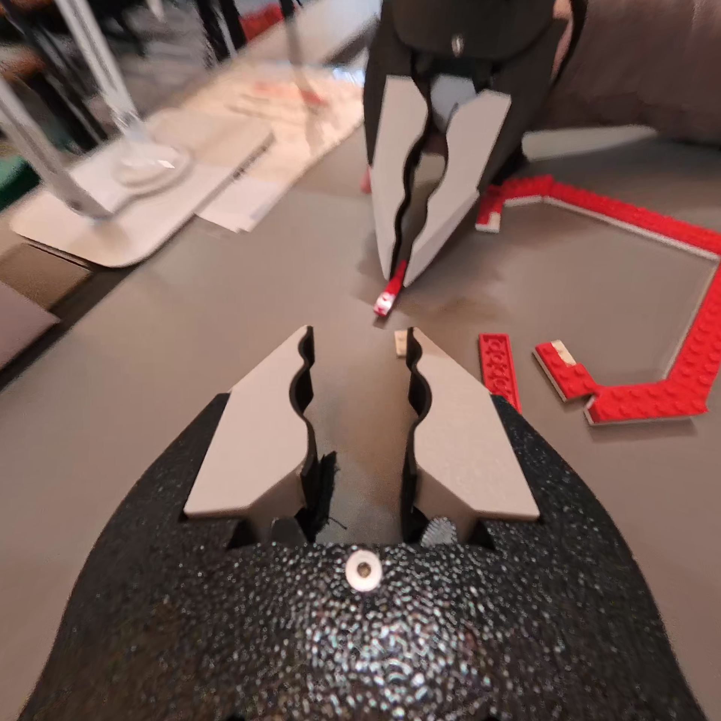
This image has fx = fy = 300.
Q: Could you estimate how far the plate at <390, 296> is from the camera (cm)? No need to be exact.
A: It's about 19 cm away.
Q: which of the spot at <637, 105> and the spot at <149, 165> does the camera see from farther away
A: The spot at <149, 165>, I'd say.
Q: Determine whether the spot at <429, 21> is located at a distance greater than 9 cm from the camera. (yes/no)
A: Yes
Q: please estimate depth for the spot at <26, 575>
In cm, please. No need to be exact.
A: Roughly 14 cm from the viewpoint.
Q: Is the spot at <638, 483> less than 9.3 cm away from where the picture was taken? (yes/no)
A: No
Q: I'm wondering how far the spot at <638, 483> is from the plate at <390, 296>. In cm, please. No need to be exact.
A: Around 15 cm, point to point.
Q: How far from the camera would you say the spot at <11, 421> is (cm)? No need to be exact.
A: I'd estimate 18 cm.
